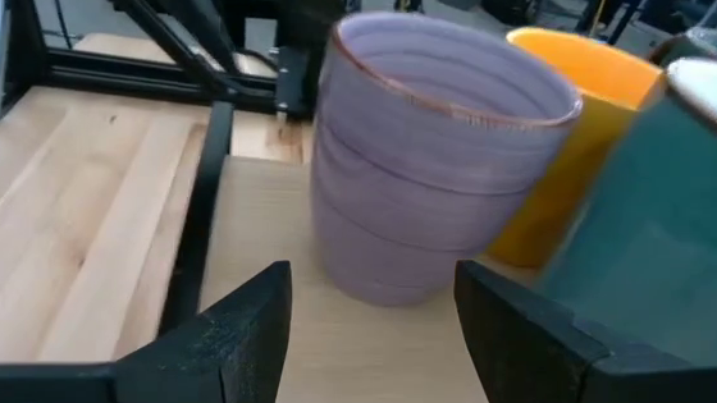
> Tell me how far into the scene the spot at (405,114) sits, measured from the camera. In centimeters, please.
approx. 12.4 cm
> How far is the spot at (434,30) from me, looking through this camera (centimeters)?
approx. 17.5 cm
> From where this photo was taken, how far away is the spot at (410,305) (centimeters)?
approx. 19.4 cm
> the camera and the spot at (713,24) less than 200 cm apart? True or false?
false
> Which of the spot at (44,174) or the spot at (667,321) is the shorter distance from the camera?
the spot at (667,321)
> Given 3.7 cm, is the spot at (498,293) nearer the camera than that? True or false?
false
